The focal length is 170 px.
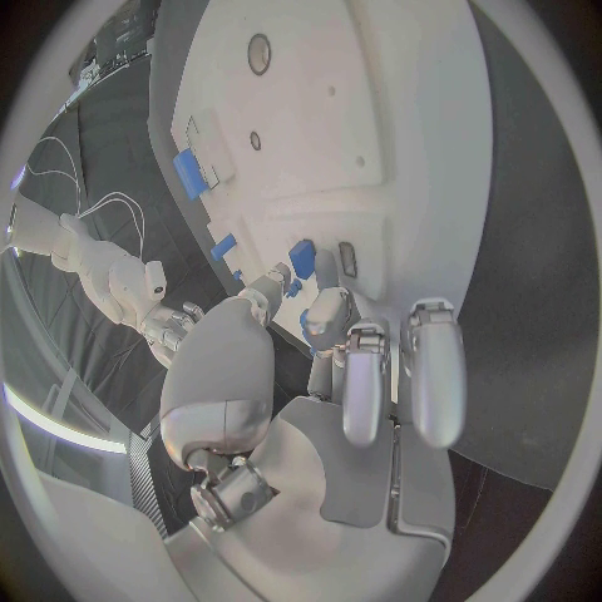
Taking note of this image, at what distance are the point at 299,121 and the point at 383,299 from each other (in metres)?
0.107

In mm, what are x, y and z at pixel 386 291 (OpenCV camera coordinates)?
(59, -6, 114)

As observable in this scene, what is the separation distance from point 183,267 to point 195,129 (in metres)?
1.014

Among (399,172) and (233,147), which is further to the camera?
(233,147)

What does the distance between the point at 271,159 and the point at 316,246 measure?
0.064 metres

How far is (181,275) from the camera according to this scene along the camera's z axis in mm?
902

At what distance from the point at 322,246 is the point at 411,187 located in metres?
0.072

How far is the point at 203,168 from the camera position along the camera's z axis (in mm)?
161

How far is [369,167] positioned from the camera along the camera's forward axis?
70 mm

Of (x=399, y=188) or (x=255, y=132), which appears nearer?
(x=399, y=188)

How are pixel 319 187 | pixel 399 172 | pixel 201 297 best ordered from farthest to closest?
pixel 201 297 → pixel 319 187 → pixel 399 172

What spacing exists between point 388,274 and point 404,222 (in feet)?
0.106

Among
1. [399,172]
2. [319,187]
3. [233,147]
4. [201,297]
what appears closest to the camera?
[399,172]

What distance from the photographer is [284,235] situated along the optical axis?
0.160 metres

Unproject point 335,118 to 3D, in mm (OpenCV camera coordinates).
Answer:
(15, -72, 64)

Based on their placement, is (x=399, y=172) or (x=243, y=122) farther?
(x=243, y=122)

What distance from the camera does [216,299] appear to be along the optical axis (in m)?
1.141

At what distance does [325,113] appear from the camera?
0.214 ft

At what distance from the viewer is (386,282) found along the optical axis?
0.357 feet

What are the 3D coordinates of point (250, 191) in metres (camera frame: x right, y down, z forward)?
(-0.055, -0.091, 0.155)

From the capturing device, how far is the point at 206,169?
0.509ft

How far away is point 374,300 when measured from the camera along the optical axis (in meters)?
0.130

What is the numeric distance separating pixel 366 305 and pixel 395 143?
103mm
